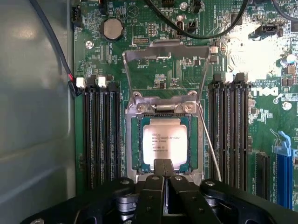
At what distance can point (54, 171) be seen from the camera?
15.5 cm

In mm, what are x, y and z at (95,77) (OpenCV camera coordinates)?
(-54, -37, 185)

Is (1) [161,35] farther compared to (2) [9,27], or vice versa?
(1) [161,35]

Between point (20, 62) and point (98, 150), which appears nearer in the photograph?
point (20, 62)

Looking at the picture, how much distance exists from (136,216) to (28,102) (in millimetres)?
104

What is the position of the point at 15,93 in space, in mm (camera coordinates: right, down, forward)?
(-82, -12, 111)

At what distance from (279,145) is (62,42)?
0.232 meters

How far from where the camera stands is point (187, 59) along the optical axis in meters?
0.181

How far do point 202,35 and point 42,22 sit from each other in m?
0.140

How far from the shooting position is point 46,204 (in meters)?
0.145

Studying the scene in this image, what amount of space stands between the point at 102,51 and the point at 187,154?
133 millimetres

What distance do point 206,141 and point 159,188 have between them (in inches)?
3.93

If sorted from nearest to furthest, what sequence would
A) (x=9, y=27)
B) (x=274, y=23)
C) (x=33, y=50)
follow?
(x=9, y=27) < (x=33, y=50) < (x=274, y=23)

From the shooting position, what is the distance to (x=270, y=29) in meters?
0.170

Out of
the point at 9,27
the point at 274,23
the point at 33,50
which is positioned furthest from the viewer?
the point at 274,23

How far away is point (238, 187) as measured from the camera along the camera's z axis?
0.588 ft

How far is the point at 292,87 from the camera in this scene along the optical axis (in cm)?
17.8

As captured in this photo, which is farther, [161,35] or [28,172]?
[161,35]

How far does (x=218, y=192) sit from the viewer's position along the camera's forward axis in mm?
95

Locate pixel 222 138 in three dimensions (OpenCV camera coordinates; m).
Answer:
(0.072, 0.024, 0.179)

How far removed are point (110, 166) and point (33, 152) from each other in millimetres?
75

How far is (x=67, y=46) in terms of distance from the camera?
6.99 inches

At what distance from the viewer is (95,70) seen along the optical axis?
0.606ft
